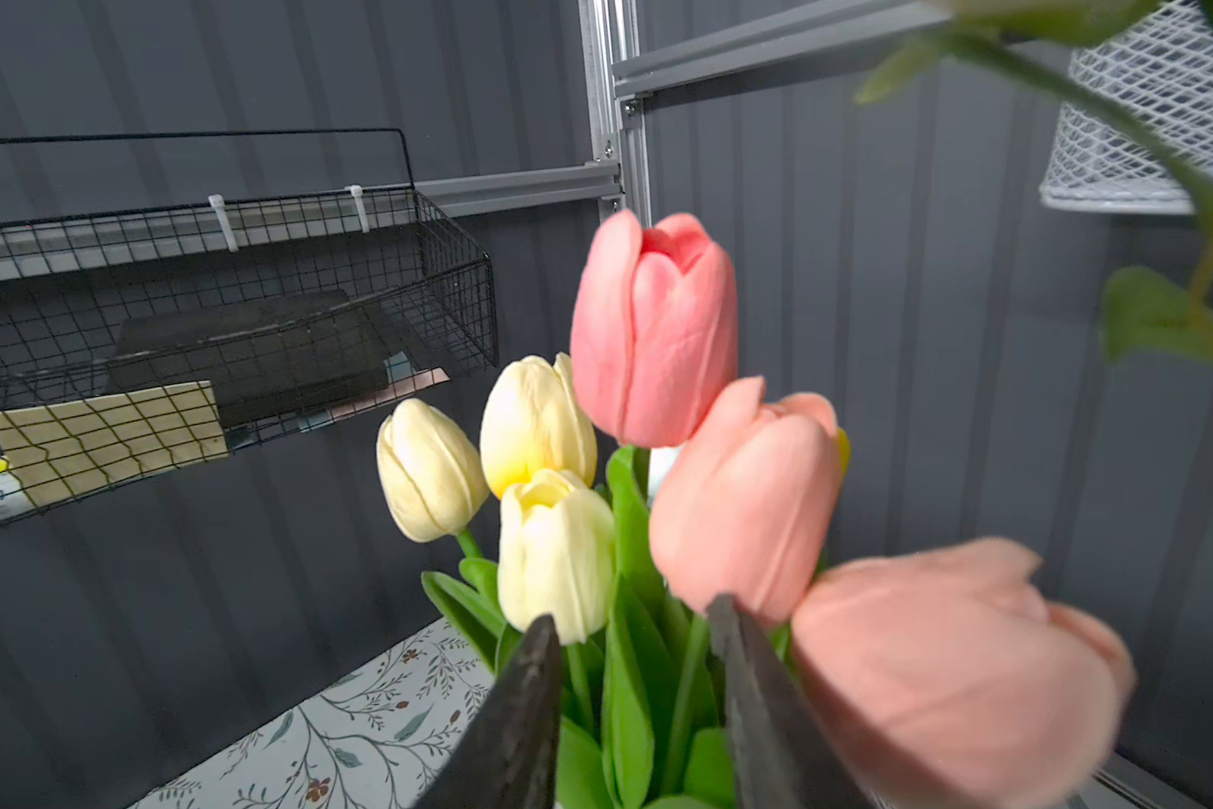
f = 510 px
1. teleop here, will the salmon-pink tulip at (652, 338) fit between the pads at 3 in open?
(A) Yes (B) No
A
